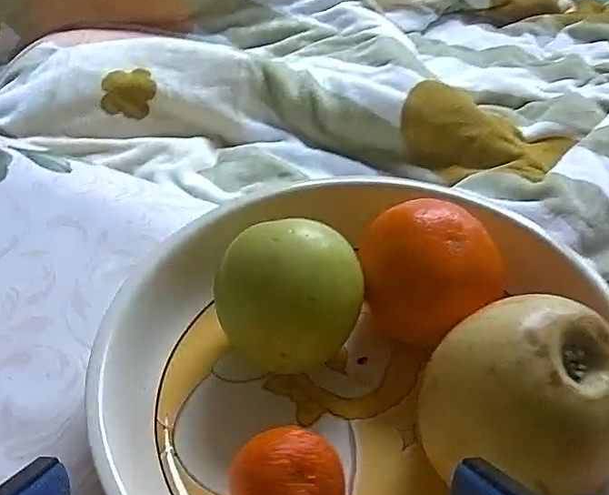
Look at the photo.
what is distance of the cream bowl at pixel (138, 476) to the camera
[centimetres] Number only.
19.6
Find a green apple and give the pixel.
(288, 294)
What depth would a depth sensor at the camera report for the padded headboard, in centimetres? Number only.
not in this picture
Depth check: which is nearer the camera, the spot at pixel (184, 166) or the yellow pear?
yellow pear
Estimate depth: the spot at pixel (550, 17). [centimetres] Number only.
91.7
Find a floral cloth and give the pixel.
(11, 294)
